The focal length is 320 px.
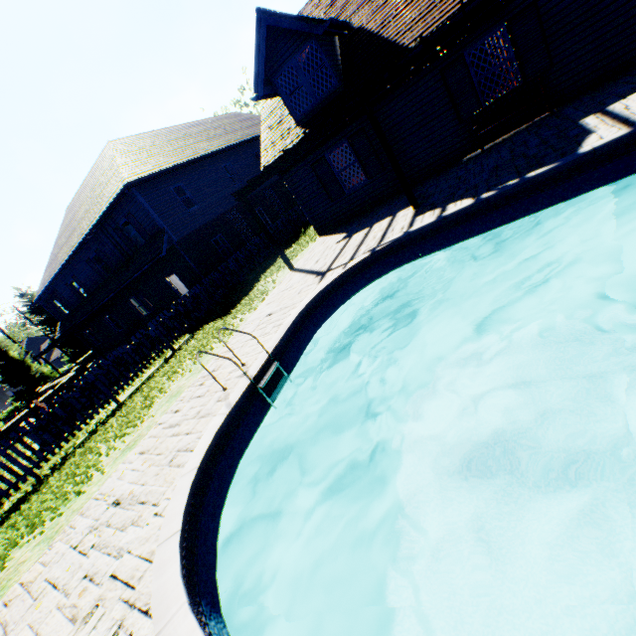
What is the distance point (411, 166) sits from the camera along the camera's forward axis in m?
11.0

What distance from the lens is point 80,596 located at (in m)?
3.65

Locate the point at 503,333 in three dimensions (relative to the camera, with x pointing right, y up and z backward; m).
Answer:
(3.94, -0.33, -6.76)

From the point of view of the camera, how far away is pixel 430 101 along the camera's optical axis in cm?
976

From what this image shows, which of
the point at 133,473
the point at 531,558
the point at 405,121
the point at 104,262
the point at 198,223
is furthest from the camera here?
the point at 104,262

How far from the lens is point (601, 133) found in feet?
18.8

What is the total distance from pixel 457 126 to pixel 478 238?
5.28 metres

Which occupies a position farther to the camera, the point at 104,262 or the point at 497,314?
the point at 104,262

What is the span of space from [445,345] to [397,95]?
801cm

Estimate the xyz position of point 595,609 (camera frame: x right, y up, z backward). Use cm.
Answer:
(273, -287, -313)

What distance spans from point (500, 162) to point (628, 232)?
10.5 feet

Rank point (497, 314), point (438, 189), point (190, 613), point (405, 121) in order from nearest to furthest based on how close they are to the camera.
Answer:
point (190, 613) → point (497, 314) → point (438, 189) → point (405, 121)

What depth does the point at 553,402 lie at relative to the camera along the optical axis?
4.98 metres

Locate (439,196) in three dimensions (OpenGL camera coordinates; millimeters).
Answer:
(3218, 3218, -8406)

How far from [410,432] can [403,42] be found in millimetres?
10703

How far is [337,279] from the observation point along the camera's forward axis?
25.7 feet

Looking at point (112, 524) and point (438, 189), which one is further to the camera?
point (438, 189)

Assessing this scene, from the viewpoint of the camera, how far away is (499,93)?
30.6 ft

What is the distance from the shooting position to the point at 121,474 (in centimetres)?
572

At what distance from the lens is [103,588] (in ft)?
11.6

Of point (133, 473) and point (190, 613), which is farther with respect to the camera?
point (133, 473)

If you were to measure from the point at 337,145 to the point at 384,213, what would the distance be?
3.27 meters

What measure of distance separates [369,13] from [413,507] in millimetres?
14225
